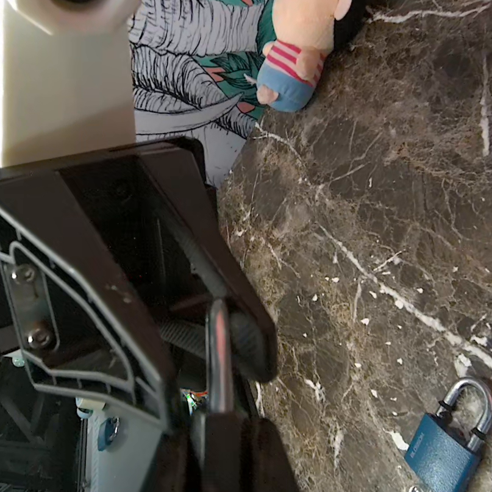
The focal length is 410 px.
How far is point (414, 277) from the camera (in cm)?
33.1
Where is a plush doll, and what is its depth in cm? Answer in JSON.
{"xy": [318, 11], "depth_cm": 46.4}
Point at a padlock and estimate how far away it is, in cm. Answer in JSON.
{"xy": [444, 461], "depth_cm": 25.8}
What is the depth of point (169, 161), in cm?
14.0
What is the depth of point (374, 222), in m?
0.39
